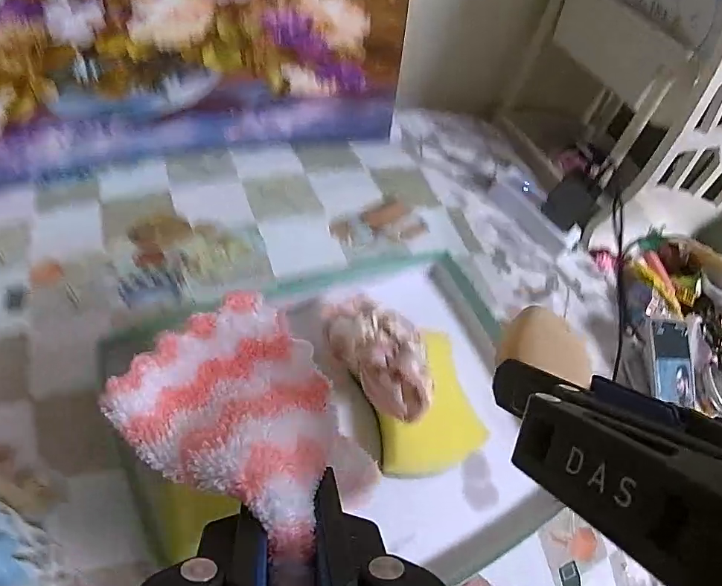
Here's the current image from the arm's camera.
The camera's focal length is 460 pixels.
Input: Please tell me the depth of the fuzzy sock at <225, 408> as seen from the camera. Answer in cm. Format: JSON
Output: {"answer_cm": 10.4}
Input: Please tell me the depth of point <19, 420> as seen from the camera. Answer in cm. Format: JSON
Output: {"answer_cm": 23.8}
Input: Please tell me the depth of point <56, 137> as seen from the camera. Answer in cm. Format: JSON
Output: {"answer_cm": 34.9}
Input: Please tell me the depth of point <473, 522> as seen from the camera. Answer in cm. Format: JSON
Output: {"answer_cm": 29.0}
